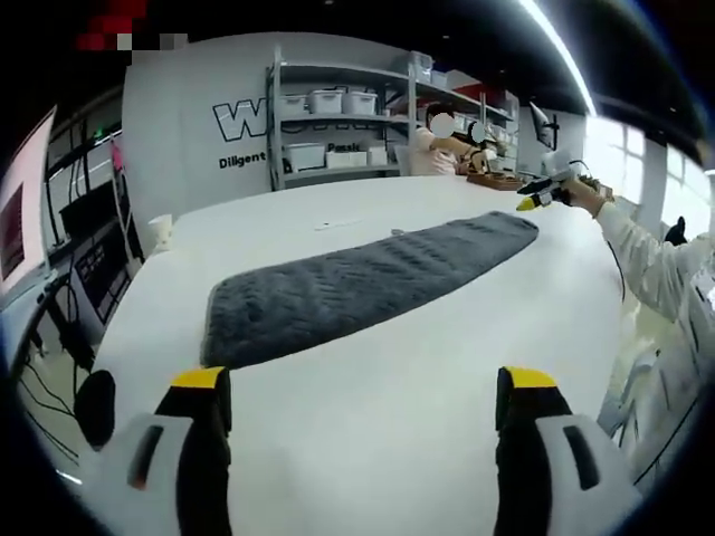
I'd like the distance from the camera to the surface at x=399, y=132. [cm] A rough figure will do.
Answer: 292 cm
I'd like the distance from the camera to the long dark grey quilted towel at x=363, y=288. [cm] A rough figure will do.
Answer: 30 cm
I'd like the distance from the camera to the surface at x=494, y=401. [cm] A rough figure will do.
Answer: 16 cm
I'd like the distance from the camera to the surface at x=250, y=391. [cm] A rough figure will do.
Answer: 17 cm
